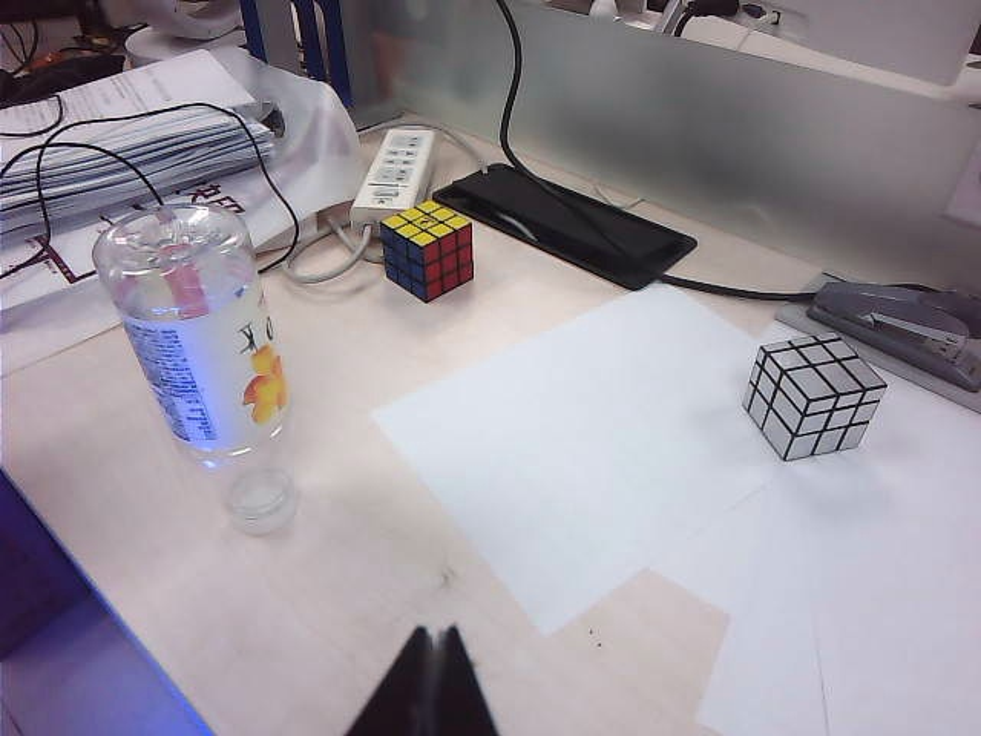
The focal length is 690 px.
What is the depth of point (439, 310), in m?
0.604
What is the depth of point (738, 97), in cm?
63.0
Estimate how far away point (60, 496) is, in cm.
45.2
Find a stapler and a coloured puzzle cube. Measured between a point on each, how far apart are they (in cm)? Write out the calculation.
Stapler: pixel (905, 325), depth ≈ 54.0 cm
Coloured puzzle cube: pixel (426, 250), depth ≈ 58.1 cm
Gap across the image ≈ 37.9 cm
Depth gap = 58.1 − 54.0 = 4.1 cm
Distance = √(gap across the image² + depth gap²) = √(37.9² + 4.1²) = 38.1 cm
